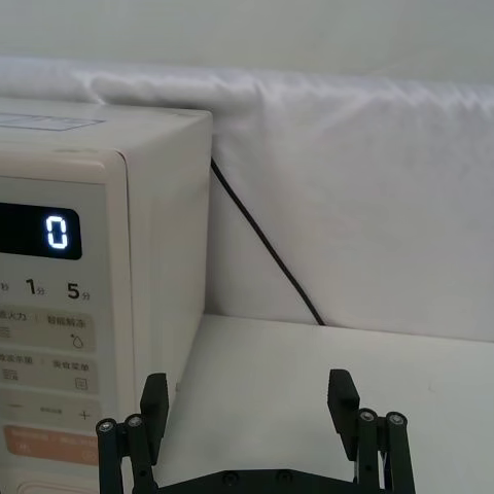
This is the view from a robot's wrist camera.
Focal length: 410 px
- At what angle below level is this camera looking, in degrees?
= 21
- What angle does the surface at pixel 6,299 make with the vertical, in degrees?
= 0
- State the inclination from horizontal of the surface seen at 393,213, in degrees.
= 87
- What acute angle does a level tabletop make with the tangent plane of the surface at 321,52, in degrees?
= 87
